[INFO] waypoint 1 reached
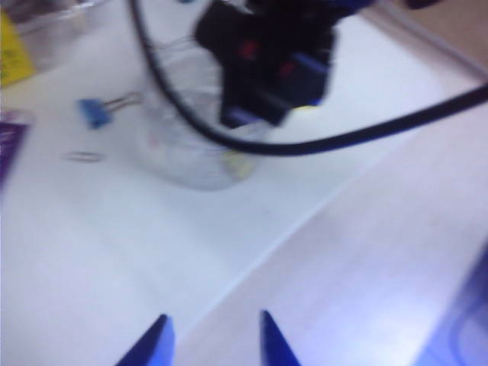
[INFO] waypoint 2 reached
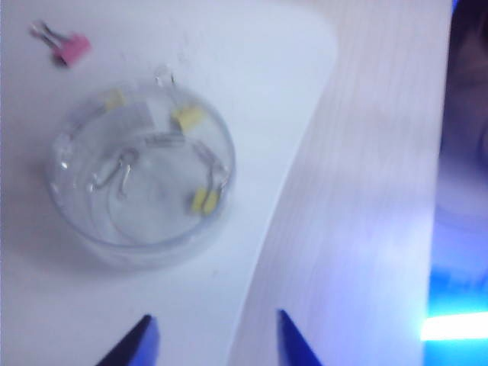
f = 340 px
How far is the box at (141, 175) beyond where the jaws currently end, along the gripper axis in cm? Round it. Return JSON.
{"value_cm": 16}
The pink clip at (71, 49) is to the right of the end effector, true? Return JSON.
{"value": false}
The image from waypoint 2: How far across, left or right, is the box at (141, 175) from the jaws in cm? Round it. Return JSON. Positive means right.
{"right_cm": -7}
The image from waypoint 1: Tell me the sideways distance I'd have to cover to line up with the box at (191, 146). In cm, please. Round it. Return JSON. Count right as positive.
{"right_cm": -4}
